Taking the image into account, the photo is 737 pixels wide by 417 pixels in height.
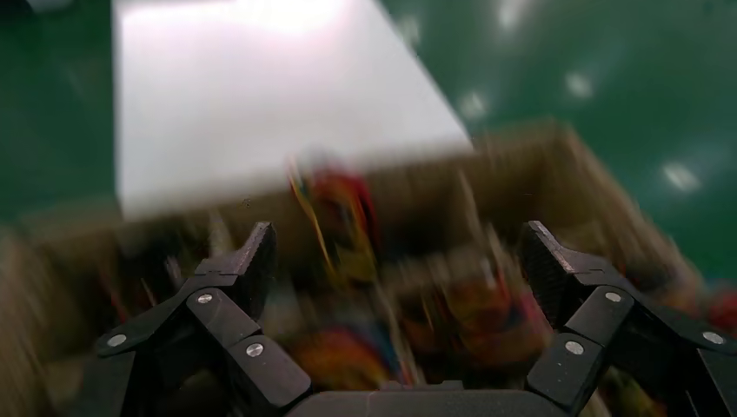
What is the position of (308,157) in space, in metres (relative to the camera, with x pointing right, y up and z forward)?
(-0.097, 0.085, 0.585)

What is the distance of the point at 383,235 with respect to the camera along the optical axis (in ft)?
1.053

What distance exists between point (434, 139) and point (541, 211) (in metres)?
0.318

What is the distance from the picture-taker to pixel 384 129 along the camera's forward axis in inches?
24.69

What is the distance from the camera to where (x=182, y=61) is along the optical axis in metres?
0.687

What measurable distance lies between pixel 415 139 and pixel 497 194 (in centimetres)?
31.0

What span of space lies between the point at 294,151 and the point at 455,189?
1.186 ft

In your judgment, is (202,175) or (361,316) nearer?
(361,316)

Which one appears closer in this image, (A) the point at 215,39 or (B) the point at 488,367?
(B) the point at 488,367

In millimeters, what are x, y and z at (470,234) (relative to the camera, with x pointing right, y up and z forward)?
(73, -16, 277)

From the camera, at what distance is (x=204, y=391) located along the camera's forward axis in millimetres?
232

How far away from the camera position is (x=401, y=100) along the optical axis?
2.212 feet

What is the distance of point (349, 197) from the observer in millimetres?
248

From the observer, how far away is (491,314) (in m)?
0.219

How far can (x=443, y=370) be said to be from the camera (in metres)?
0.246

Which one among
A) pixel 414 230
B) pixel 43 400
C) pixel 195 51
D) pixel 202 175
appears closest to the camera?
pixel 43 400

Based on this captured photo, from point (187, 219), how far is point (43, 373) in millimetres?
111

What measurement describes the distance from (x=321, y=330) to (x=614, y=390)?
0.191 meters

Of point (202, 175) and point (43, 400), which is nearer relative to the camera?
point (43, 400)

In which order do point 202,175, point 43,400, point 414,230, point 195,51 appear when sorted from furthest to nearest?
point 195,51
point 202,175
point 414,230
point 43,400

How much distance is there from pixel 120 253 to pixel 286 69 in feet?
1.764

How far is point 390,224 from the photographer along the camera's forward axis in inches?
12.31

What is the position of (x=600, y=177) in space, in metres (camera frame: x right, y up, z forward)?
(0.171, 0.026, 0.281)
